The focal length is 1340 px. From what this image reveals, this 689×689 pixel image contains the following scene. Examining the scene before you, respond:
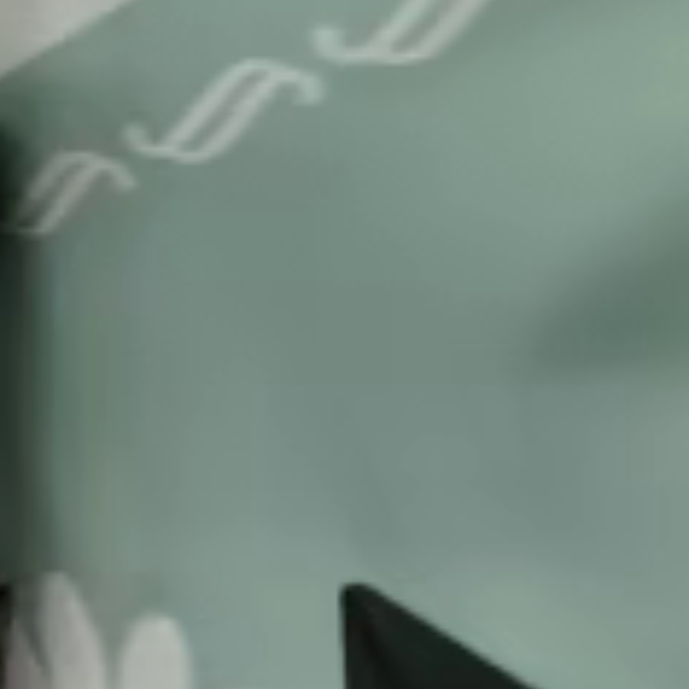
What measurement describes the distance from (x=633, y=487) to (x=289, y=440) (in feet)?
0.17

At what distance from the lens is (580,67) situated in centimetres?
16.7

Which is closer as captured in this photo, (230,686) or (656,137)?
(656,137)

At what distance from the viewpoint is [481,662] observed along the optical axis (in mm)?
167

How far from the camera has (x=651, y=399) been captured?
174 mm

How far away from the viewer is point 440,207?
18.0cm

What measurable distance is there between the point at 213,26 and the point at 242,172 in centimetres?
2.1

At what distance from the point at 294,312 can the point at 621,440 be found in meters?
0.05

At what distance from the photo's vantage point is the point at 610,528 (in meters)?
0.18

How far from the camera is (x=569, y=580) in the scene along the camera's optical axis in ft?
0.61

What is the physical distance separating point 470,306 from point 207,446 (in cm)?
5.3

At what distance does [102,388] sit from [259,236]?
0.143 ft

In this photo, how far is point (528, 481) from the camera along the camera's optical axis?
0.19 metres

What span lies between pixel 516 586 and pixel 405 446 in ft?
0.08

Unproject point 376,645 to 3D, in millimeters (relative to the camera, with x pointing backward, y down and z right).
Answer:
(-175, 39, 4)

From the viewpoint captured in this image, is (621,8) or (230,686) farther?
(230,686)

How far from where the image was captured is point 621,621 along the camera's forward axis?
0.18 metres

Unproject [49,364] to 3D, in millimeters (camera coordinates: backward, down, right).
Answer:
(-224, 3, -50)

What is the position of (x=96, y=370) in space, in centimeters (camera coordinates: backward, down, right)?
(-21.9, 0.4, -4.1)

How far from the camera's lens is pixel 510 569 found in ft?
0.63
